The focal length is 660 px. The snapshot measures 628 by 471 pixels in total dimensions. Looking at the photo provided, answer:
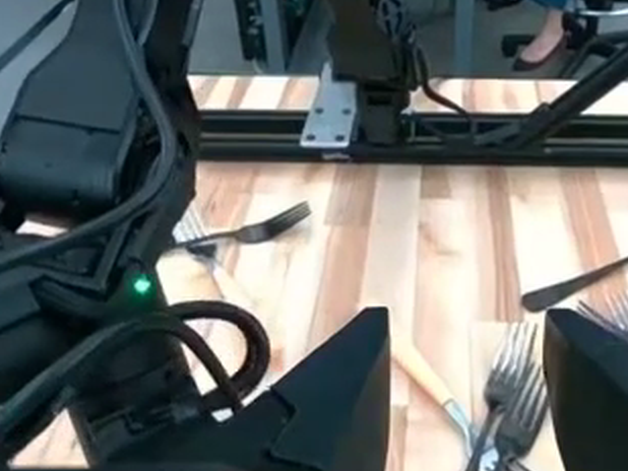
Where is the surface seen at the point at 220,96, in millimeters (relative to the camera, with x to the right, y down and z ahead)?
(-109, -168, 813)

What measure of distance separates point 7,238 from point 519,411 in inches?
12.82

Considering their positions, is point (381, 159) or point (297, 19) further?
point (297, 19)

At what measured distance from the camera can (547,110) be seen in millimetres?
628

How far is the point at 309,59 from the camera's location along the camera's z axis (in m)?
2.384

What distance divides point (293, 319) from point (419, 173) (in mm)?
223

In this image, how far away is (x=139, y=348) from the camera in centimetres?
30.9

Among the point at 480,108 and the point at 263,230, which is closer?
the point at 263,230

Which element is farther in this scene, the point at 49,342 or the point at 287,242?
the point at 287,242

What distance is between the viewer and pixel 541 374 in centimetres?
45.6

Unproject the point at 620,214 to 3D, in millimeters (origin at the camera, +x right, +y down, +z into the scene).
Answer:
(286, -20, 580)

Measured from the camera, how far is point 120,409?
310 mm

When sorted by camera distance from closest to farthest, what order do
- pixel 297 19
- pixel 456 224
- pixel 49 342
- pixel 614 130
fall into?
pixel 49 342 → pixel 456 224 → pixel 614 130 → pixel 297 19

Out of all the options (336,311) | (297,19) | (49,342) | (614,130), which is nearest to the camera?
(49,342)

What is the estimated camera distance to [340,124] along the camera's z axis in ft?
2.292

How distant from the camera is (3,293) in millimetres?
263

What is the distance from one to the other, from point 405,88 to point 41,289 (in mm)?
442

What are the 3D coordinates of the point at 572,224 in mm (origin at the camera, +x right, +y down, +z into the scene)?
(237, -10, 577)

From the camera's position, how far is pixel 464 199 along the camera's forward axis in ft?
2.033

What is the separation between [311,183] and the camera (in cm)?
66.3

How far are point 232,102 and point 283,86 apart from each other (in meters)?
0.068

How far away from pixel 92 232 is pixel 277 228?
1.128ft

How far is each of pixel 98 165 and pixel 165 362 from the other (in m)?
0.097
